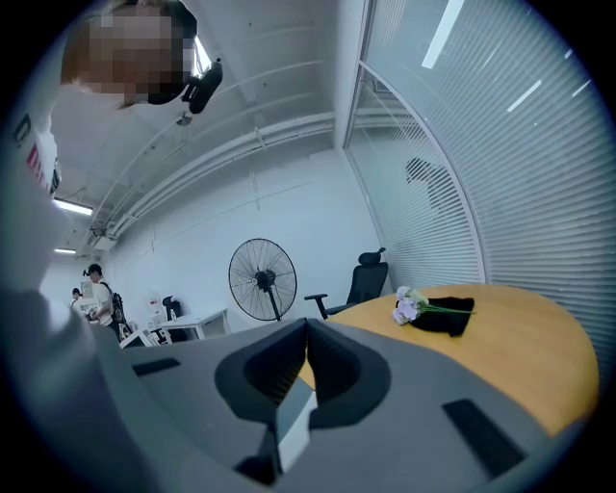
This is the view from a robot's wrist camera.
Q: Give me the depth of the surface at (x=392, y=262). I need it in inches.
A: 55.7 in
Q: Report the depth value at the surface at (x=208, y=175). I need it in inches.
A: 83.2 in
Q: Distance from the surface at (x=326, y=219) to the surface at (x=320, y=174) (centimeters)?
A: 68.9 cm
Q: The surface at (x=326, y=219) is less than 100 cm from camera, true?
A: no
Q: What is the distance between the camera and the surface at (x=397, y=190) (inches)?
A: 40.5 in
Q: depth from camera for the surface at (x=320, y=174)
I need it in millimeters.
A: 1977 mm
